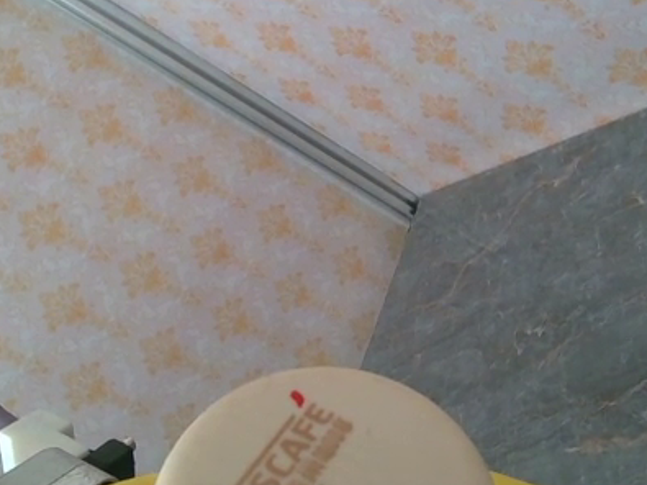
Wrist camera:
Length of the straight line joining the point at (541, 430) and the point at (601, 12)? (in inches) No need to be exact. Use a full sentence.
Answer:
A string stretched from the point at (541, 430) to the point at (601, 12) would measure 13 in.
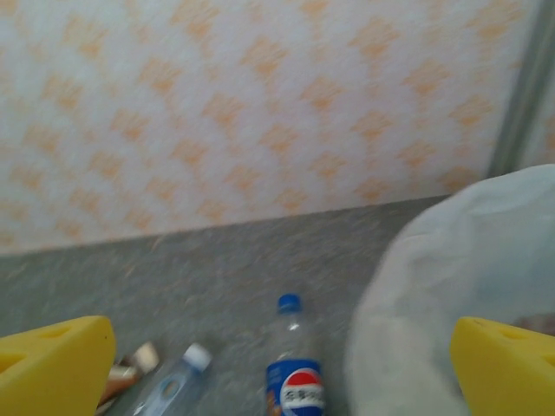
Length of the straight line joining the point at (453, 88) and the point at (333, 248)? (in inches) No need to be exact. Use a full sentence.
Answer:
A string stretched from the point at (453, 88) to the point at (333, 248) would measure 11 in.
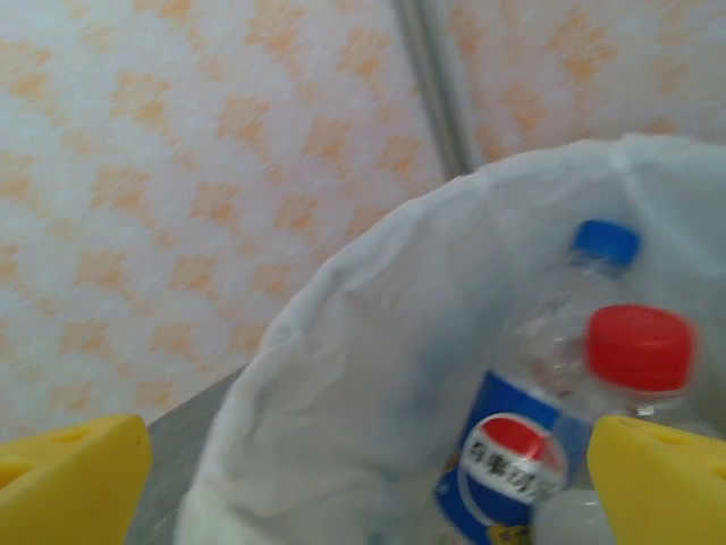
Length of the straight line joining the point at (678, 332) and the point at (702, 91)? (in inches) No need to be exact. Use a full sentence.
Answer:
A string stretched from the point at (678, 332) to the point at (702, 91) would measure 7 in.
